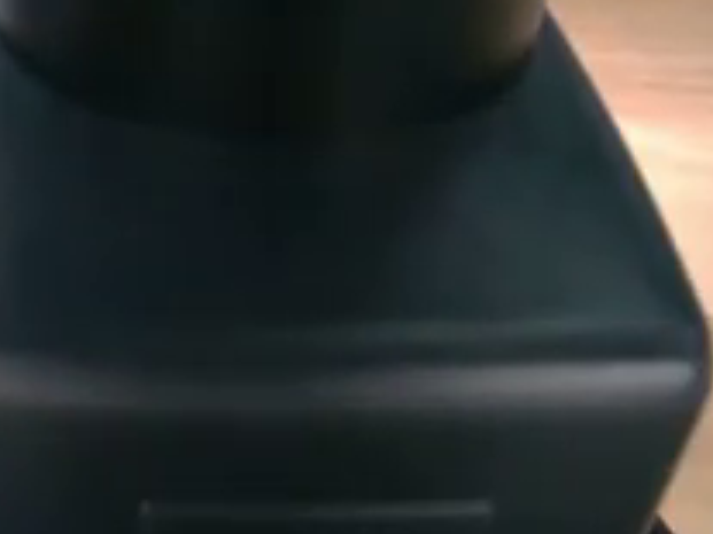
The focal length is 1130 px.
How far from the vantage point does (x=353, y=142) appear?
64mm

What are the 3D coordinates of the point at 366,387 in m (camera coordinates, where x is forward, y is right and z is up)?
(0.053, 0.000, -0.006)

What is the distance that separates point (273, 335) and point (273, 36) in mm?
16

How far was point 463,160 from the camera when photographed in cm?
6.5

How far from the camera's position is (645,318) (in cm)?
5.7

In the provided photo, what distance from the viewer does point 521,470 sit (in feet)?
0.188

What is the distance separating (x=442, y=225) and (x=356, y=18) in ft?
0.038

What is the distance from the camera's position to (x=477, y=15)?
64 millimetres

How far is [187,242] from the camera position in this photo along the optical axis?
0.057 metres

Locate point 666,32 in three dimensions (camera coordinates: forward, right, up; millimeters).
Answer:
(453, 111, 87)

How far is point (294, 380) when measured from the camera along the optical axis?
0.053 meters

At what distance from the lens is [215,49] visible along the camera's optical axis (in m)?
0.059

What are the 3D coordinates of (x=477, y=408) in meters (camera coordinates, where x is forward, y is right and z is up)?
(0.055, 0.005, -0.007)

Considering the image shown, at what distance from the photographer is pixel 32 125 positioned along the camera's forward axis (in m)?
0.062
